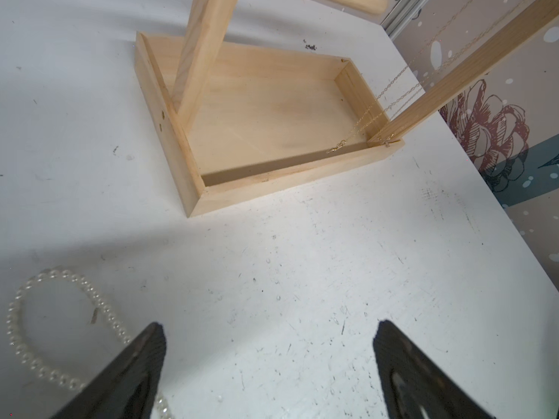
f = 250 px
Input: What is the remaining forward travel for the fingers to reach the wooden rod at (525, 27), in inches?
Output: 7.6in
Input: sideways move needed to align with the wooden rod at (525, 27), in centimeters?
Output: 22.4cm right
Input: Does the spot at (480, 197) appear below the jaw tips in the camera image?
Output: no
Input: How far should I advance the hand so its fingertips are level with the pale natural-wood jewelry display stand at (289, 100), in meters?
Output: 0.276m
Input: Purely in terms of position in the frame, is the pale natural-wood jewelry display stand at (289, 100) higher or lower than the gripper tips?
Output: higher
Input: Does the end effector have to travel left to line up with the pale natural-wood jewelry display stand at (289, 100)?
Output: no
